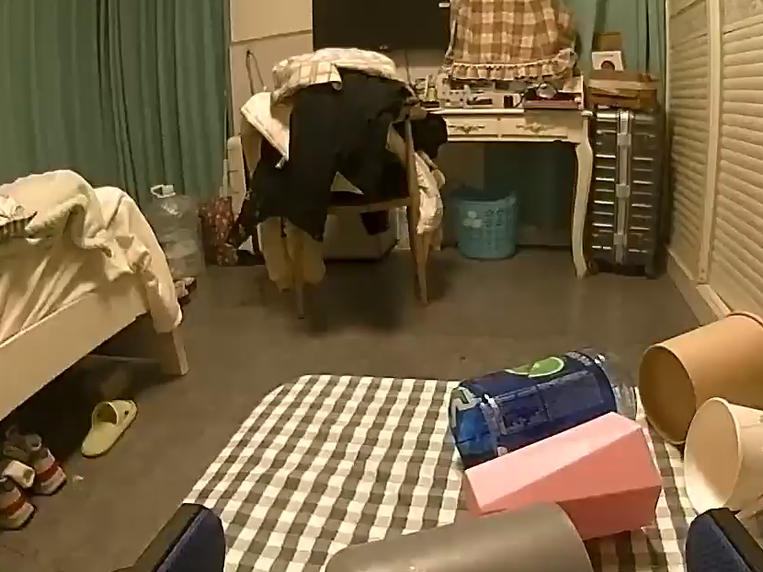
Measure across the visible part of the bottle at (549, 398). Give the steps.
Physical size ≈ 12.2 cm
Edge pixels: (451, 429), (626, 375)
Apparent size = √((626 − 451)² + (429 − 375)²) = 183 px
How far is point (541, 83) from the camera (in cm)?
235.9
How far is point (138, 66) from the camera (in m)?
2.844
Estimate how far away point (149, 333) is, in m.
1.571
